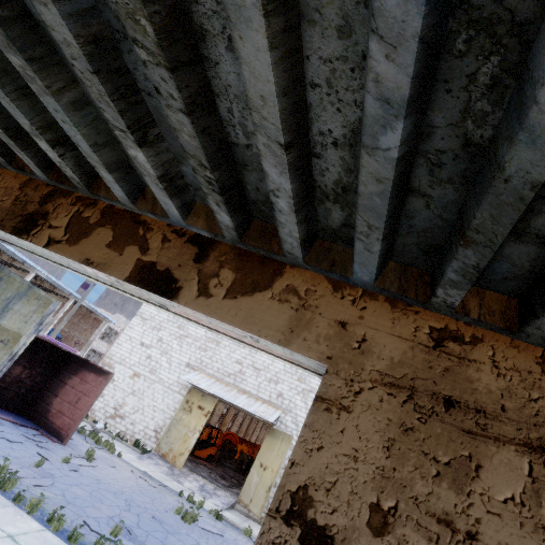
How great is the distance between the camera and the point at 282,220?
7.06 ft

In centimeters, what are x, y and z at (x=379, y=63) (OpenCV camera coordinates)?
(36, -68, 112)

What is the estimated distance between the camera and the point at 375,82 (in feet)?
3.85

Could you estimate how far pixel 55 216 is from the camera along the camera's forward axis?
3259 mm

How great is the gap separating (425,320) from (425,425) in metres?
0.64

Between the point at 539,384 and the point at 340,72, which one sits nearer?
the point at 340,72

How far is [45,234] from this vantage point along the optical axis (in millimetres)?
3157

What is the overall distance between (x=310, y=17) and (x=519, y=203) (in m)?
1.06

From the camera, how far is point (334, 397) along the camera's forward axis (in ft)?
6.68

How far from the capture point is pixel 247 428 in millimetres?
57318

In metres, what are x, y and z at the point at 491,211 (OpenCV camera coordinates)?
(0.91, -0.25, 1.36)

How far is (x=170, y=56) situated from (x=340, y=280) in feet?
5.30

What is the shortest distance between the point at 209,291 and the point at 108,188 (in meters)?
1.42

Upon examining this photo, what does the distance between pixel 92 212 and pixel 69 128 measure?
92cm

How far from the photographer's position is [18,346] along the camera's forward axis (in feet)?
20.1

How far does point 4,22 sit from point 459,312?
297 centimetres

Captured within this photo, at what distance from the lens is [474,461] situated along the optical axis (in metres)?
1.74

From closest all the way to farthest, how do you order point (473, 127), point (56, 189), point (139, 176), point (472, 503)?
point (473, 127) < point (472, 503) < point (139, 176) < point (56, 189)

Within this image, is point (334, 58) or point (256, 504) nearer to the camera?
point (334, 58)

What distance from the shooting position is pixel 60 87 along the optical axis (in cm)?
222

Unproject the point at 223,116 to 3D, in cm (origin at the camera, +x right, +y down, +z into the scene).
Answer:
(-26, -84, 190)

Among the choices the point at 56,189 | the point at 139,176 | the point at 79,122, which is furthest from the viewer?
the point at 56,189

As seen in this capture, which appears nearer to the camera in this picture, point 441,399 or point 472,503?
point 472,503
